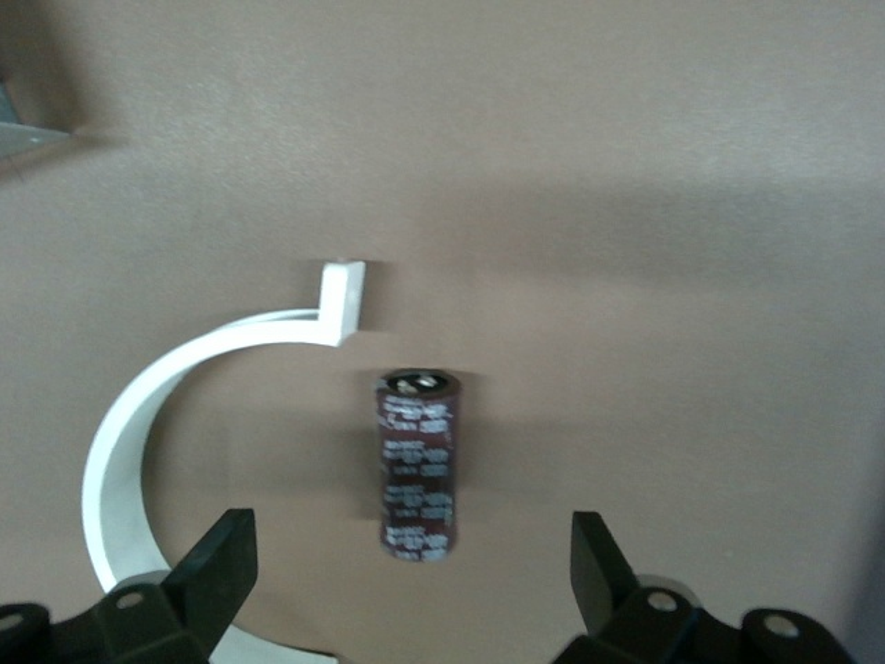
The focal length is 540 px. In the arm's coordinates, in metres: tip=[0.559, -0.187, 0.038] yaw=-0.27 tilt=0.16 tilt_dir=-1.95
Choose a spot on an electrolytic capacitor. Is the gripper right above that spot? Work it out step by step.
Electrolytic capacitor: pixel (418, 464)
Going straight down, the gripper lands at: (417, 509)
Error right in the image ≈ 0.000 m
Error up in the image ≈ 0.018 m
Image right, in the arm's axes = (cos(yaw), sin(yaw)) = (cos(-0.27), sin(-0.27)) = (0.964, -0.267)
Image up, in the arm's axes = (-sin(yaw), cos(yaw)) = (0.267, 0.964)
Move = error right · image right + error up · image up = 0.000 · (0.964, -0.267) + 0.018 · (0.267, 0.964) = (0.005, 0.017) m
New position = tip + move = (0.559, -0.187) + (0.005, 0.017) = (0.564, -0.170) m
Length of the move = √(0.005² + 0.017²) = 0.018 m
Lined up (within 0.02 m)? 0.018 < 0.02, so yes
